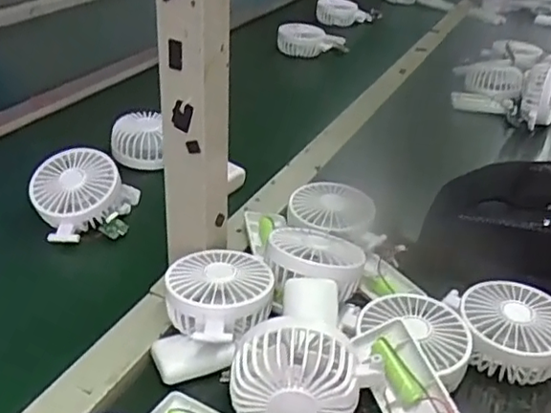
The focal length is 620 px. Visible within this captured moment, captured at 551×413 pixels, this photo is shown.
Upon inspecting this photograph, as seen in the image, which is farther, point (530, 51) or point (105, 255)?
point (530, 51)

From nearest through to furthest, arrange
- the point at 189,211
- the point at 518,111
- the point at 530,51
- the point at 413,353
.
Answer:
the point at 413,353 < the point at 189,211 < the point at 518,111 < the point at 530,51

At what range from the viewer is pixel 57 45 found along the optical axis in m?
1.147

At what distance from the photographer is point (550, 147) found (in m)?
0.839

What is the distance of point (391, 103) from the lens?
0.866 meters

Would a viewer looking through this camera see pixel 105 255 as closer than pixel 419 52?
Yes

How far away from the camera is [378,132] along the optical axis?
0.873 metres

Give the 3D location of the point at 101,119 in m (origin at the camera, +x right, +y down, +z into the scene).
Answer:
(-0.218, -0.109, 0.779)

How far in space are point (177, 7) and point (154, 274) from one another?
0.821 ft

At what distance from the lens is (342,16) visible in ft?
4.354

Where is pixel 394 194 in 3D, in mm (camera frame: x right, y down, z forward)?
(182, -18, 936)

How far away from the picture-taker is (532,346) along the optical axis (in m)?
0.473

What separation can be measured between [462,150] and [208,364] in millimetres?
591

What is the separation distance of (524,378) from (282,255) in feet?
0.697

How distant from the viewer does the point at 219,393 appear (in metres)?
0.467

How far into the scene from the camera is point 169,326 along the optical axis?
0.505 metres

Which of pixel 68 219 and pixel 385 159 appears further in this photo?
pixel 385 159

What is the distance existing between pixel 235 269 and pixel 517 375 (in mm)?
236

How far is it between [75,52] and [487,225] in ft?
2.824

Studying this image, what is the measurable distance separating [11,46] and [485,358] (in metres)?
1.026

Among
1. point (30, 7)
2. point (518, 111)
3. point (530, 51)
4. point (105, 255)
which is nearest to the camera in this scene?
point (105, 255)

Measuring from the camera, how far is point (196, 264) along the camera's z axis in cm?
51.2

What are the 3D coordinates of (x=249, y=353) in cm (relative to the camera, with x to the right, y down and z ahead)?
(-1.8, 9.9, 41.7)
